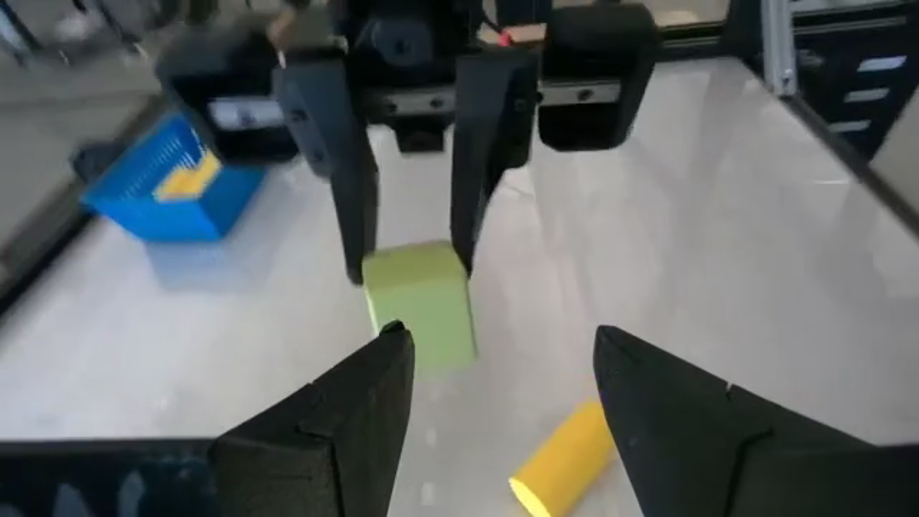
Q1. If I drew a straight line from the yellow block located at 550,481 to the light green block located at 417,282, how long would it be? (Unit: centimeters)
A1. approximately 14.4 centimeters

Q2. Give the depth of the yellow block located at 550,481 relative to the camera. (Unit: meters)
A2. approximately 0.223 meters

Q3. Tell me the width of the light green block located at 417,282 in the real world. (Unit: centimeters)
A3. approximately 3.0 centimeters

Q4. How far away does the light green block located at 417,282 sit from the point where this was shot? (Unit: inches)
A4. approximately 5.4 inches

